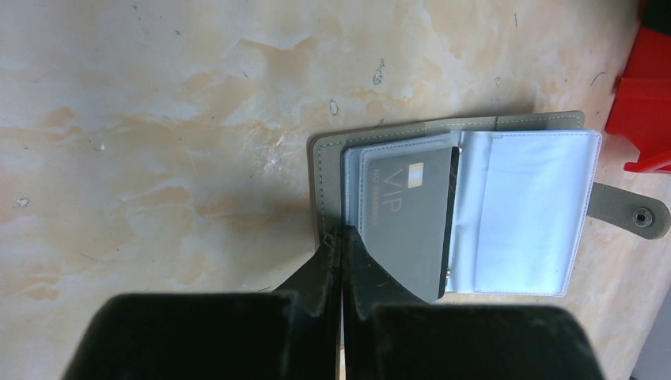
the surface at (617, 122) distance from viewpoint (centimeters)	23.3
sensor-to-surface at (497, 283) distance (centimeters)	19.1
the surface at (617, 122) distance from the surface at (536, 267) (centimeters)	13.0
the surface at (158, 20) to the surface at (497, 283) dist (centimeters)	19.7
camera depth of the surface at (562, 263) (centimeters)	18.5
the surface at (536, 267) distance from viewpoint (centimeters)	18.7
